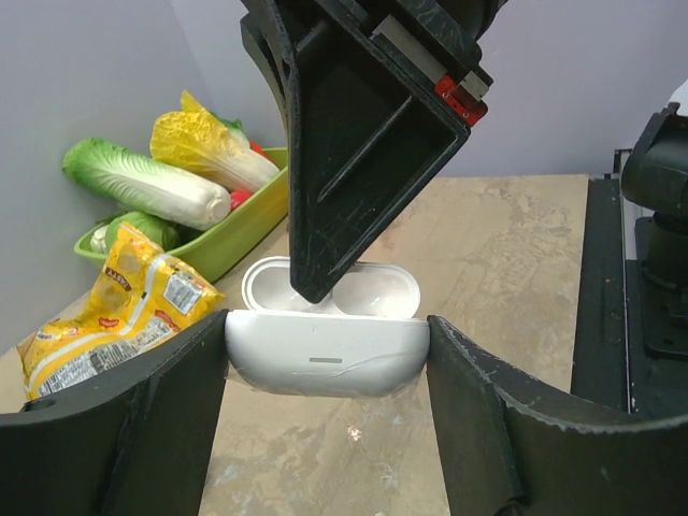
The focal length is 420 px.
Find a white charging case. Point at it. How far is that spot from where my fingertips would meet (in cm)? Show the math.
Where the fingertips would meet: pixel (327, 330), depth ≈ 14.8 cm
White charging case: pixel (355, 344), depth ≈ 12.8 cm
Forward = object depth - fingertip depth = 12.8 - 14.8 = -2.0 cm
Right of the fingertips ≈ 1.0 cm
Down from the fingertips ≈ 0.1 cm
Total distance = √(forward² + right² + down²) = √((-2.0)² + 1.0² + 0.1²) = 2.2 cm
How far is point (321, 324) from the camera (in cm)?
12.9
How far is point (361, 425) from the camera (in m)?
0.346
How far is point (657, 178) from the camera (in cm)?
31.7
